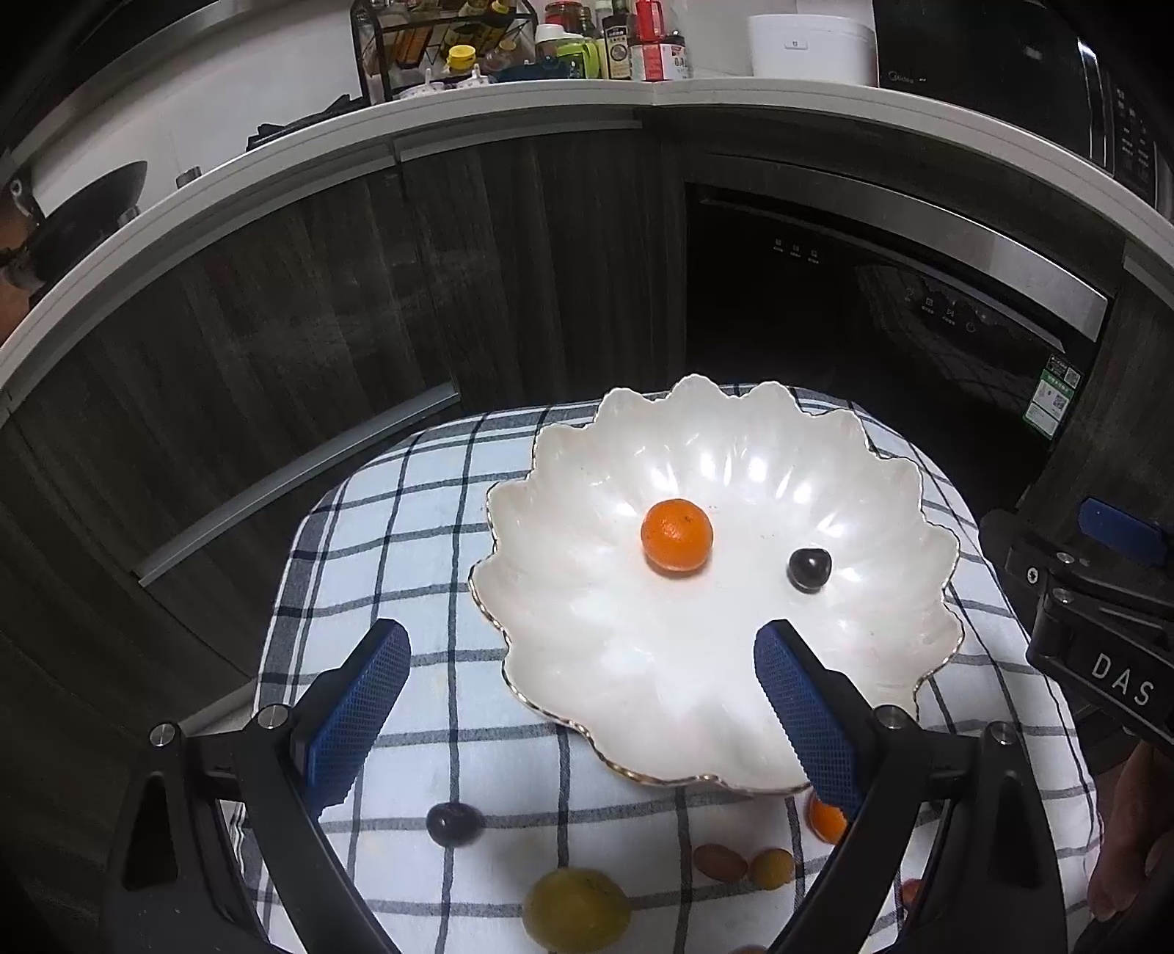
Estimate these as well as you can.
in the image, relative to the dark cherry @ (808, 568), is the cloth @ (389, 544) left or right?
Left.
Measured against the cloth @ (389, 544), does the white scalloped bowl @ (642, 660) sit left or right in the frame?
Right.
In relation to the cloth @ (389, 544), is the small orange fruit @ (679, 531) right or left in the image?
Right.
Quick check: is the small orange fruit @ (679, 531) less than 30 mm wide?
No.
